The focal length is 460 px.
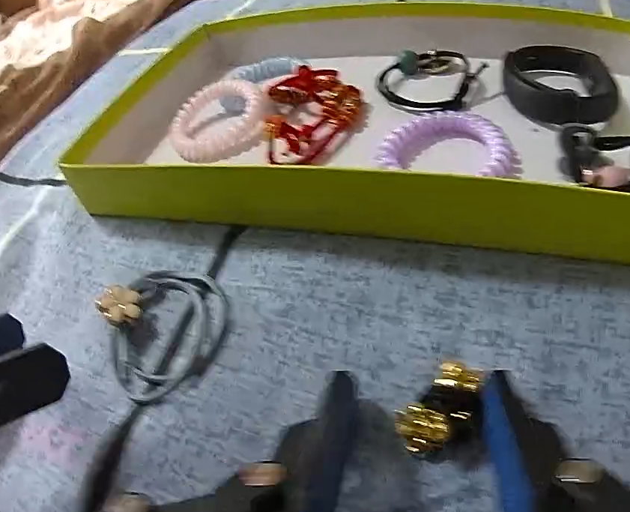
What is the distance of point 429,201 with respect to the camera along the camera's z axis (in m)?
0.137

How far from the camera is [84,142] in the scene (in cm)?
21.3

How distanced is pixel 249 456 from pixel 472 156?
0.456 feet

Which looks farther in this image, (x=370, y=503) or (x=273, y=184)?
(x=273, y=184)

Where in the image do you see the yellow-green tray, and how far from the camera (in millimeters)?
[389,210], 147 millimeters

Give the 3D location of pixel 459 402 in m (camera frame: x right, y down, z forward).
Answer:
(0.037, 0.038, 0.111)

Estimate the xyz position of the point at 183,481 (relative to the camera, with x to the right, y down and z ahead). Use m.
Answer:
(-0.042, 0.065, 0.122)

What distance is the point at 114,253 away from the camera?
19.6cm

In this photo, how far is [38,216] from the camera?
237 mm

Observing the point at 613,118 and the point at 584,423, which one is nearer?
the point at 584,423

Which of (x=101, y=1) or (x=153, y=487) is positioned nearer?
(x=153, y=487)

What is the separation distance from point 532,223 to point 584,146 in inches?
2.04

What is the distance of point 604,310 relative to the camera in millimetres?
122

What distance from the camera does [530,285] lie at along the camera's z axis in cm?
13.5

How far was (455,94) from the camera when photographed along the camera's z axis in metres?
0.197

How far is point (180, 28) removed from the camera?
0.390 metres

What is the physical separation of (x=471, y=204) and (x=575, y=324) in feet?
0.161

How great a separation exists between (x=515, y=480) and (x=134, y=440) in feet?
0.377
